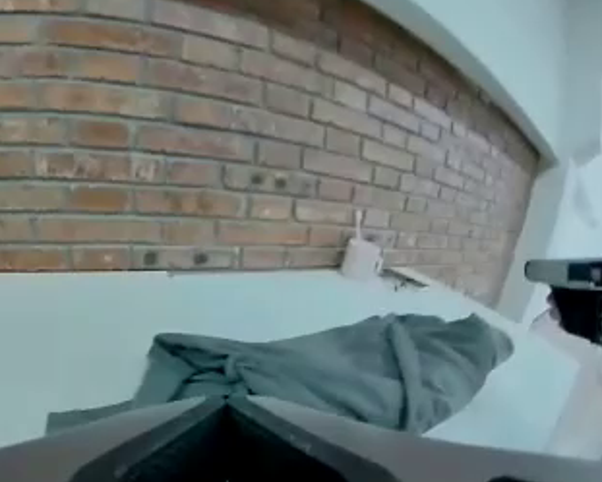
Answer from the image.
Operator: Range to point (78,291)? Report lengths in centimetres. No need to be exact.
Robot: 39 centimetres
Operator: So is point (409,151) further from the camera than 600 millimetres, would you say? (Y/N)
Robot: Y
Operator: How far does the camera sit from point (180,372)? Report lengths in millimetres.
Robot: 237 millimetres
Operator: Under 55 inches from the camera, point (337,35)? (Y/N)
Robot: Y
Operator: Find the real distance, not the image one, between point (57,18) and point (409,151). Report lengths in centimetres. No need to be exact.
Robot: 93 centimetres
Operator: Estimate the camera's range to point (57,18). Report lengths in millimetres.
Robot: 311 millimetres
